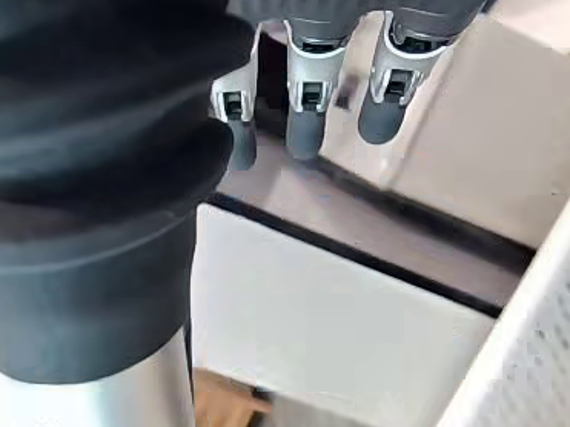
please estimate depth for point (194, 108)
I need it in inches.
2.6 in.
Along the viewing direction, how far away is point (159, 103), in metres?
Point (159, 103) sits about 0.056 m away.
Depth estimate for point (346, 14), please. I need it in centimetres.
Roughly 9.2 cm.
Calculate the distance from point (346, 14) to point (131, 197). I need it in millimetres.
Approximately 59 mm.
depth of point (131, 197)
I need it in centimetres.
Point (131, 197) sits about 6.0 cm away.
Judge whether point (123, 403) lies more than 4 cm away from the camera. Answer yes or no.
yes
